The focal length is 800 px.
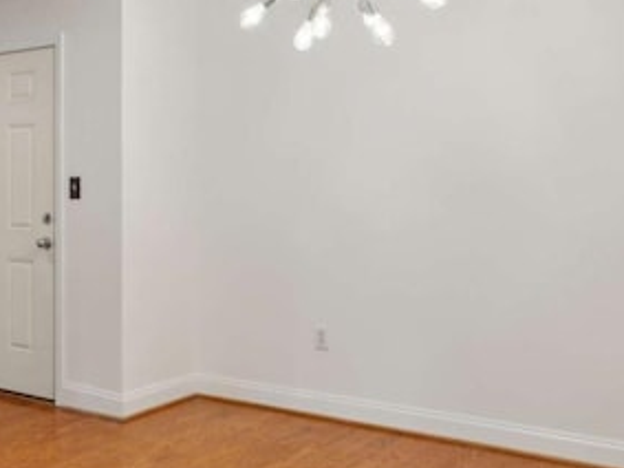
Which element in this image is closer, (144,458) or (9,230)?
(144,458)

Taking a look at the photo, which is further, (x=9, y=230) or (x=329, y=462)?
(x=9, y=230)

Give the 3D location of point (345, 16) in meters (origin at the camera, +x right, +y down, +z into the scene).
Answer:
(0.17, -1.16, 4.31)

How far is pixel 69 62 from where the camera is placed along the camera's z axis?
435 centimetres

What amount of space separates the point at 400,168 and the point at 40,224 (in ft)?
6.81

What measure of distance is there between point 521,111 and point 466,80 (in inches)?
11.8

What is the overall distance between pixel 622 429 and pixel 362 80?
2014mm

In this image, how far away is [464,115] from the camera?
407 cm

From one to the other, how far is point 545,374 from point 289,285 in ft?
4.47

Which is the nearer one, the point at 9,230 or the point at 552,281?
the point at 552,281

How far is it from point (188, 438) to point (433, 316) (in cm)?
137

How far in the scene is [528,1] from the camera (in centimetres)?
393

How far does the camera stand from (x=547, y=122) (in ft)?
12.8

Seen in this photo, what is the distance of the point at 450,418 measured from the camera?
4.20 metres

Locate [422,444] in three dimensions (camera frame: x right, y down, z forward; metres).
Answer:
(0.51, 1.02, 4.14)

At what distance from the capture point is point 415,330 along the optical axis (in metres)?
4.25

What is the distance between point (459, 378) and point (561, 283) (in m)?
0.68

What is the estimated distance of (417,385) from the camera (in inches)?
168

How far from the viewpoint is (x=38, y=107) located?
4498mm

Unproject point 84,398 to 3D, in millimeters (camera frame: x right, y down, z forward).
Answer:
(-1270, 922, 4392)

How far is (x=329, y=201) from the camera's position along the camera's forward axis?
4.42m
